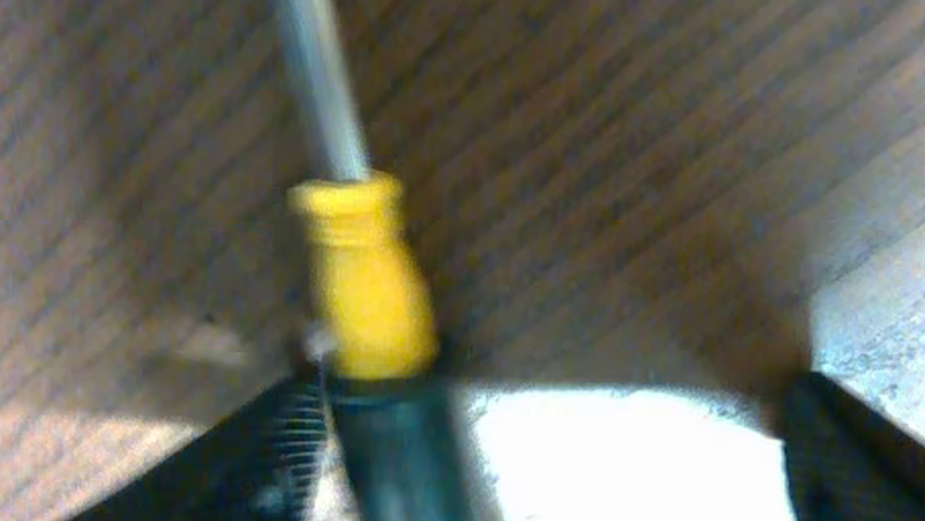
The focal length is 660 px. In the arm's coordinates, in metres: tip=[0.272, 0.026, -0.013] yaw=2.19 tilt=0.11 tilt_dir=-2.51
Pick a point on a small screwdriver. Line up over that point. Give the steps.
Small screwdriver: at (391, 401)
Spot straight below the gripper: (525, 421)
Error right in the image: about -0.017 m
Error up in the image: about 0.010 m
Image right, in the arm's axes = (cos(yaw), sin(yaw)) = (cos(2.19), sin(2.19)) = (-0.580, 0.814)
Image up, in the arm's axes = (-sin(yaw), cos(yaw)) = (-0.814, -0.580)
Move = error right * image right + error up * image up = -0.017 * (-0.580, 0.814) + 0.010 * (-0.814, -0.580) = (0.002, -0.020) m
New position = tip + move = (0.272, 0.026) + (0.002, -0.020) = (0.274, 0.006) m
Length of the move = sqrt(0.002^2 + (-0.020)^2) = 0.02010 m
Already lined up (within 0.02 m)? 0.02010 >= 0.02, so no
